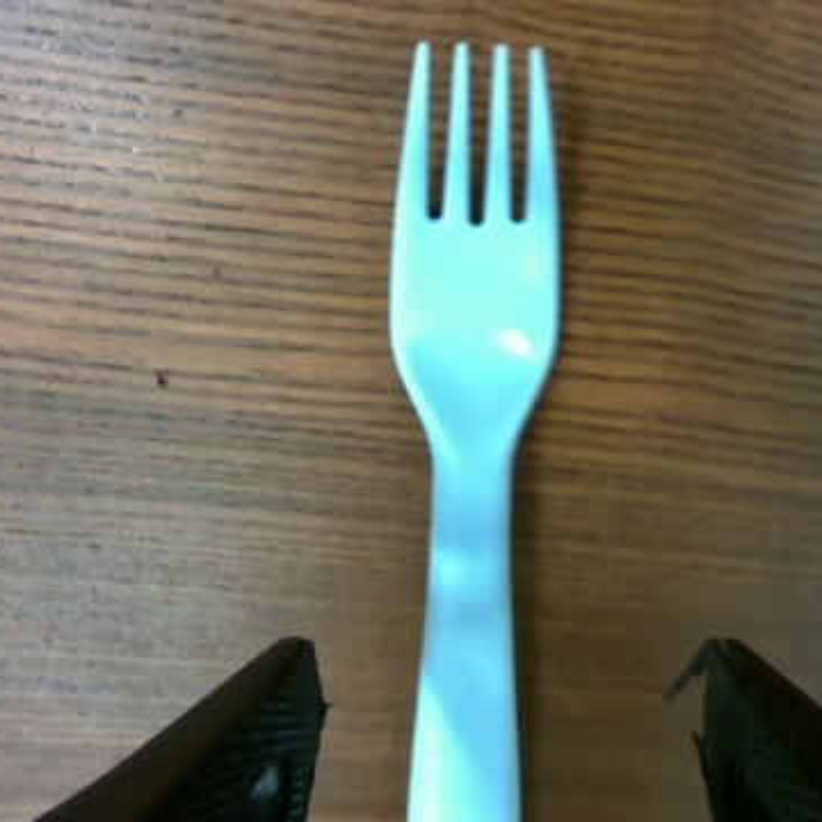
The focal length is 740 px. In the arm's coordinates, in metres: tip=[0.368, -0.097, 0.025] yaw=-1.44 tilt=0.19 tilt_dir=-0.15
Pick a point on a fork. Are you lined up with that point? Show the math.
Fork: pixel (473, 270)
Spot straight below the gripper: (503, 575)
Error right in the image ≈ -0.005 m
Error up in the image ≈ 0.049 m
Image right, in the arm's axes = (cos(yaw), sin(yaw)) = (cos(-1.44), sin(-1.44)) = (0.130, -0.991)
Image up, in the arm's axes = (-sin(yaw), cos(yaw)) = (0.991, 0.130)
Move = error right × image right + error up × image up = -0.005 × (0.130, -0.991) + 0.049 × (0.991, 0.130) = (0.048, 0.011) m
Target = tip + move = (0.368, -0.097) + (0.048, 0.011) = (0.416, -0.086) m
Distance to move = √(0.048² + 0.011²) = 0.049 m
Lined up (within 0.02 m)? 0.049 ≥ 0.02, so no
